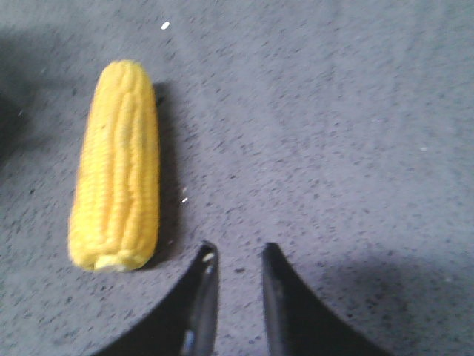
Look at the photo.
For the fingertips to be even with the yellow corn @ [114, 218], the arm must advance 7.6 cm.
In the left-right direction, the yellow corn @ [114, 218] is displaced from the claw by 6.7 cm to the left.
